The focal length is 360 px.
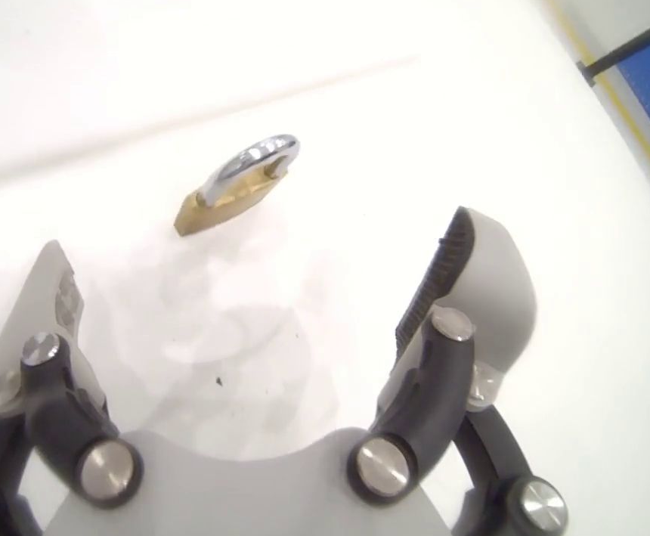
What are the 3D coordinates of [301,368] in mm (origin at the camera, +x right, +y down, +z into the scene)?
(-11, 46, 175)

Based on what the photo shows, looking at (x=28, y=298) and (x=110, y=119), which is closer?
(x=28, y=298)

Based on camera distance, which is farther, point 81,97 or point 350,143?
point 350,143

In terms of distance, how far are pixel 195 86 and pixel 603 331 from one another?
32.5cm

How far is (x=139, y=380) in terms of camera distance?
0.140m

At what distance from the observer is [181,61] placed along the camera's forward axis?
167mm

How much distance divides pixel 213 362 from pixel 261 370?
0.022 meters

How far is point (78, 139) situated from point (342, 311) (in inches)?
5.88

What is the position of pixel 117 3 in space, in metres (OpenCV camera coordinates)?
(-0.104, -0.136, 0.153)

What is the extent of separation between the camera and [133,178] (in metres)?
0.148

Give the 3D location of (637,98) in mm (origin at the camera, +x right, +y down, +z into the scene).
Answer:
(1376, -738, 1658)

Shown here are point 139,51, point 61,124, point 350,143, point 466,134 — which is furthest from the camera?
point 466,134

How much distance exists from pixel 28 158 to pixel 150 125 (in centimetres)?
5.4

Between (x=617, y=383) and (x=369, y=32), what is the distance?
304 mm

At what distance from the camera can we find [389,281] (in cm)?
20.9

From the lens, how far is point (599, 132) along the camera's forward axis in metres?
0.355

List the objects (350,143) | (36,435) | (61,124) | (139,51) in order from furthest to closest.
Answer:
(350,143) > (139,51) > (61,124) > (36,435)

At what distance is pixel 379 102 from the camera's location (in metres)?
0.230

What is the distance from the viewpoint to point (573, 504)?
9.77 inches

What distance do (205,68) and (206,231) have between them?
90mm

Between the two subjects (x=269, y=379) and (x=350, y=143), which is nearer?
(x=269, y=379)

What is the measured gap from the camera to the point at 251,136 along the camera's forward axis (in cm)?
18.0

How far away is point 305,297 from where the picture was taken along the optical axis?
0.183m
